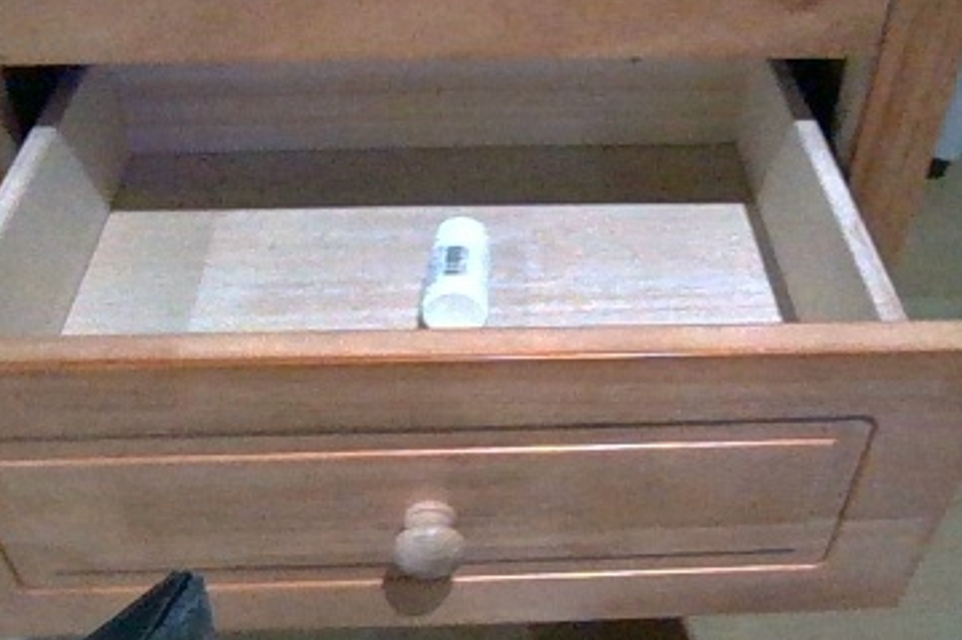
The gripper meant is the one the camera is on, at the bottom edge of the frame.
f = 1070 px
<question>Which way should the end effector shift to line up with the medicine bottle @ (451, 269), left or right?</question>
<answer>left</answer>
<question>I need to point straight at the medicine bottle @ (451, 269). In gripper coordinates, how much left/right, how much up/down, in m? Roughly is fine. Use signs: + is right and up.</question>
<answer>(-0.04, -0.11)</answer>
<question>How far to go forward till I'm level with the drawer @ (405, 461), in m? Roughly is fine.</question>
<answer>0.20</answer>
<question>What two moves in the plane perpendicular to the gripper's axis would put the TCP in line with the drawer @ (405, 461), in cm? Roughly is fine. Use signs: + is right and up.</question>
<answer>(-5, -12)</answer>
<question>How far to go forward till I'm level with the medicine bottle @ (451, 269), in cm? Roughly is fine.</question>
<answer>34</answer>
